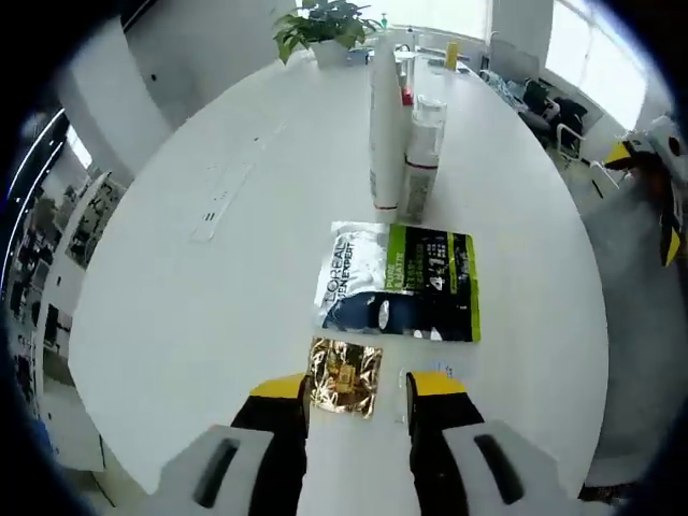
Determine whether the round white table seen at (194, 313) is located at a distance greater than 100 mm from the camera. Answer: yes
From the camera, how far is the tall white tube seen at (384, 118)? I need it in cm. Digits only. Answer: 13.1
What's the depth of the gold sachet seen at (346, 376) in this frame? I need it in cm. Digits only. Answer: 17.8
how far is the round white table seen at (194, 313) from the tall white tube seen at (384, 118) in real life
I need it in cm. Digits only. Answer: 27.2
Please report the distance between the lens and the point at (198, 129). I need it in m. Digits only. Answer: 0.477
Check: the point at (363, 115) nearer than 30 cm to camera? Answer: no
